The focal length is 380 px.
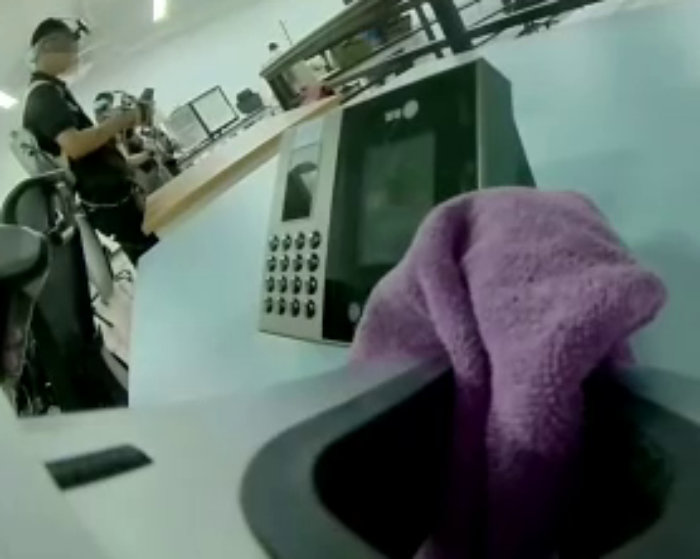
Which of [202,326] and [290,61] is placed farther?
[290,61]

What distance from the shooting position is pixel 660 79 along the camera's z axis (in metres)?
0.218

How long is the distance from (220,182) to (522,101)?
1.120 meters

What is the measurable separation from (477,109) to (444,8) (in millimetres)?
956

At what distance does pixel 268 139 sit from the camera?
1.329 meters

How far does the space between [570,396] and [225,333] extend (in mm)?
286

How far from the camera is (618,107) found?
0.230 metres

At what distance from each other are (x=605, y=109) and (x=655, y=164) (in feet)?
0.373

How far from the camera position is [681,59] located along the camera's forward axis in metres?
0.221

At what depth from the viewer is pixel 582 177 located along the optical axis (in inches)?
7.86

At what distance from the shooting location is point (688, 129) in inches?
6.36

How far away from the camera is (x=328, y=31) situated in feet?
4.445

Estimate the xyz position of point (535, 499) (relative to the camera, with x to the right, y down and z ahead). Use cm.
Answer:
(3.8, 5.5, 8.3)

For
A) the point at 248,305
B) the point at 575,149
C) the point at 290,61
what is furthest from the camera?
the point at 290,61

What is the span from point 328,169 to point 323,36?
5.025ft

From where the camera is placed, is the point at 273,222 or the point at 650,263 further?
the point at 273,222

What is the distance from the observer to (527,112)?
1.081ft

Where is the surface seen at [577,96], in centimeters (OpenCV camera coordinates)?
(20.9, -16.8, 28.4)

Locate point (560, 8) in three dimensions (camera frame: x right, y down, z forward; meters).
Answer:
(0.430, -0.588, 0.598)

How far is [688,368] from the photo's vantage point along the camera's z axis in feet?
0.319

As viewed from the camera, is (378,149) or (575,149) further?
(575,149)

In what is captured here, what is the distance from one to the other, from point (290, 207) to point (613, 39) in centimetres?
48.1

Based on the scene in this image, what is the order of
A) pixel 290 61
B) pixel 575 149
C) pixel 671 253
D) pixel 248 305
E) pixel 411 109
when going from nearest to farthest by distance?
pixel 671 253
pixel 411 109
pixel 575 149
pixel 248 305
pixel 290 61
